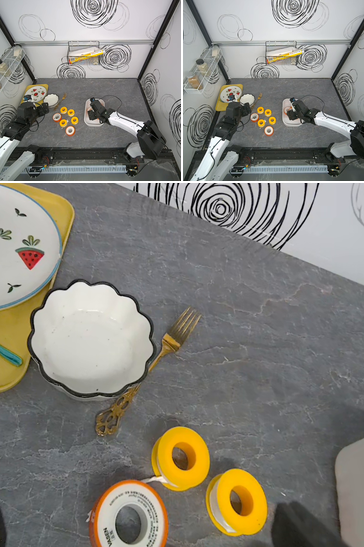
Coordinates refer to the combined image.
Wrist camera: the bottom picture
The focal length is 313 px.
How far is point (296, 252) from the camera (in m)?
0.62
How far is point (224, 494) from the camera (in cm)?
32.2
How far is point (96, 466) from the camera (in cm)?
32.6
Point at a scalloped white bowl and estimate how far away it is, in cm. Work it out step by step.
Position in the image: (89, 342)
Edges: (36, 308), (147, 372)
Apparent span = √((147 − 36)² + (372 − 308)²) = 128 px
True span ≈ 14.0 cm
Distance from the camera = focal length × true span / apparent span = 313 × 14.0 / 128 = 34.2 cm
